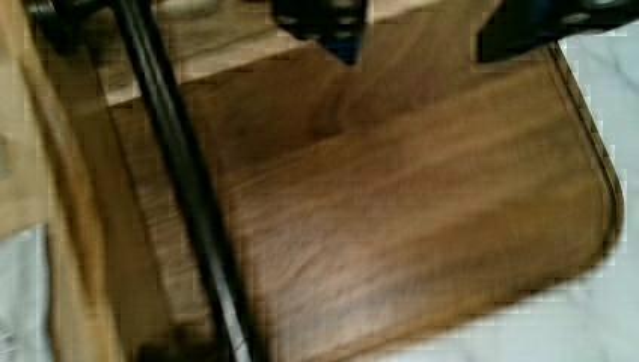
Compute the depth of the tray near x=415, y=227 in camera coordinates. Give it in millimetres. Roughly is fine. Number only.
331
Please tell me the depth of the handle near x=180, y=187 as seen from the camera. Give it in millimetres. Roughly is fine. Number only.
259
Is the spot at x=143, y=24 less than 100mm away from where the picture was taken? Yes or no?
No
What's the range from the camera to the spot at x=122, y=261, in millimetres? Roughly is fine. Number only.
260
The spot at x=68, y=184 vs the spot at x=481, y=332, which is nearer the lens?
spot at x=68, y=184
